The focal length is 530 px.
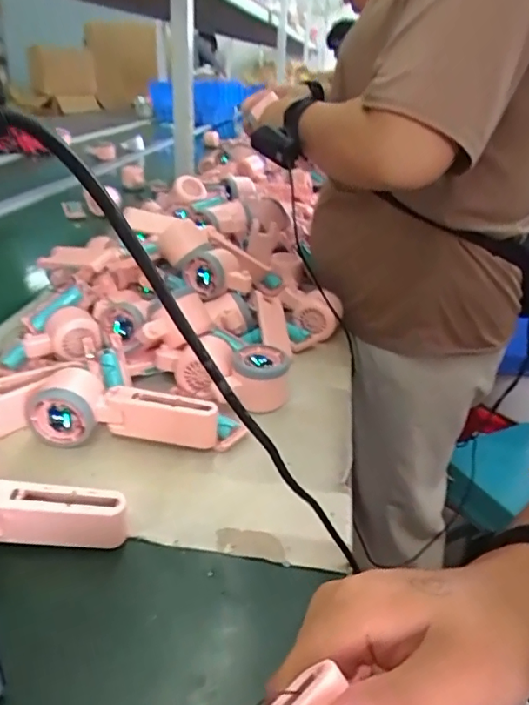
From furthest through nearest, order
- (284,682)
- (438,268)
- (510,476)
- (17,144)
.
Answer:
(17,144)
(510,476)
(438,268)
(284,682)

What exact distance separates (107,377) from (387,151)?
34.2cm

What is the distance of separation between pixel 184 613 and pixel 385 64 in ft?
1.613

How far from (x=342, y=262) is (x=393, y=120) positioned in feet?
0.794

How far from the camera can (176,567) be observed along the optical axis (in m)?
0.372

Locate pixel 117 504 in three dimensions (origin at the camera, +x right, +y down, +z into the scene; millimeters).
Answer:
(-104, 107, 371)

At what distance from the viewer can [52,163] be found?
1.751 meters

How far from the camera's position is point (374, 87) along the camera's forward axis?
49.6 centimetres

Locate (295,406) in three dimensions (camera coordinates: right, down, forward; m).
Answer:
(0.032, 0.056, 0.549)

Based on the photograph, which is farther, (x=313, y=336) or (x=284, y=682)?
(x=313, y=336)

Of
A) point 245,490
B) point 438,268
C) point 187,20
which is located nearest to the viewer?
point 245,490

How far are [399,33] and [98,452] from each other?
0.470 meters

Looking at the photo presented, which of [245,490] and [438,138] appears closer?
[245,490]

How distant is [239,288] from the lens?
25.42 inches

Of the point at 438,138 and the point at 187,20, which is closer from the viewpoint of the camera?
the point at 438,138

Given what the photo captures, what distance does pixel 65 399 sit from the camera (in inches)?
17.88

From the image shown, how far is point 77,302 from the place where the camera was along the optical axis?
2.012ft

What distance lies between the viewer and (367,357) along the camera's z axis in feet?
2.269

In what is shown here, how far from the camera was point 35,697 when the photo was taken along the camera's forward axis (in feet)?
0.990

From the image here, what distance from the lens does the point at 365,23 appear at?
599 mm

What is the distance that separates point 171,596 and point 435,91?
468 millimetres

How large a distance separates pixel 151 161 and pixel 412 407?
1619 millimetres

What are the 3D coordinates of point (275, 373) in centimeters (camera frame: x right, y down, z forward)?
(1.1, 2.1, 52.3)
